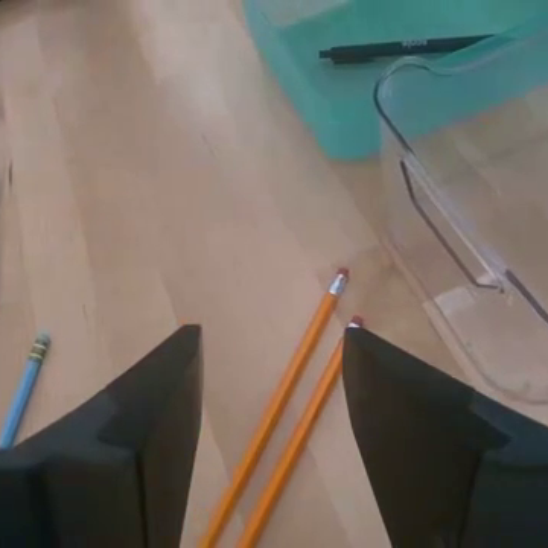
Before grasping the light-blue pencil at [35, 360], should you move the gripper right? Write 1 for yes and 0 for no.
0

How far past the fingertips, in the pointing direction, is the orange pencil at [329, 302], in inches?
7.0

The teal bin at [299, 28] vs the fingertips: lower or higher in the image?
higher

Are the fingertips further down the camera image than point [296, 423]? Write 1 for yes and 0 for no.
0

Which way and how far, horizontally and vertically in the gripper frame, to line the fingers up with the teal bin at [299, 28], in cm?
4.9 to the right and 10.7 up

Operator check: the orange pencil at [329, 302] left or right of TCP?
right

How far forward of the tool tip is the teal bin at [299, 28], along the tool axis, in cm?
38.6

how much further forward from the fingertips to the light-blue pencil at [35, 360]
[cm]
18.4

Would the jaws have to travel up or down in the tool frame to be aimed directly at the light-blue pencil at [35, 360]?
down

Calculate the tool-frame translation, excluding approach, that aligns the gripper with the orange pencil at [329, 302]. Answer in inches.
1.9 to the right and 2.6 down

